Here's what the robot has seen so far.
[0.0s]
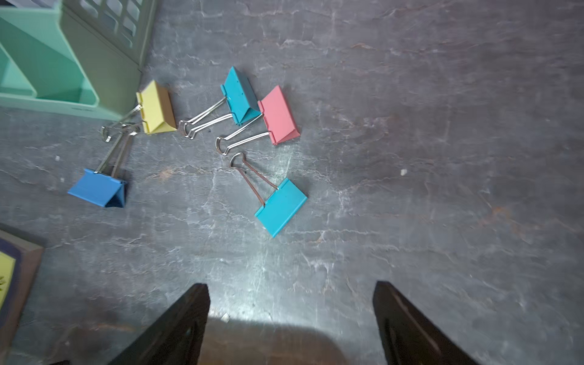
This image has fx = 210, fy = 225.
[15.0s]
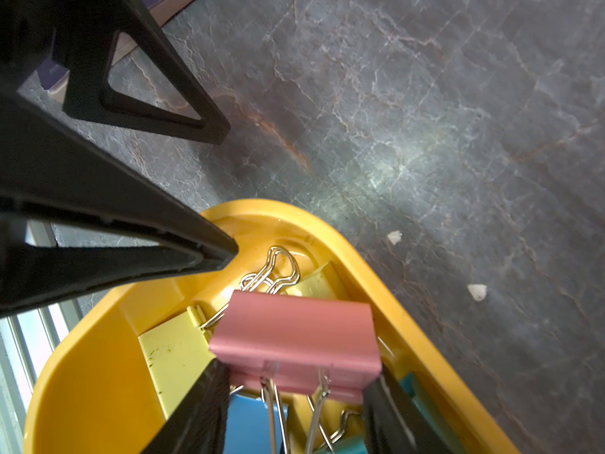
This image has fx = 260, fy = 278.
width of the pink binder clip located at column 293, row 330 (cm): 3.2
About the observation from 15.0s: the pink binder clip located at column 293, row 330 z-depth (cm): 8.2
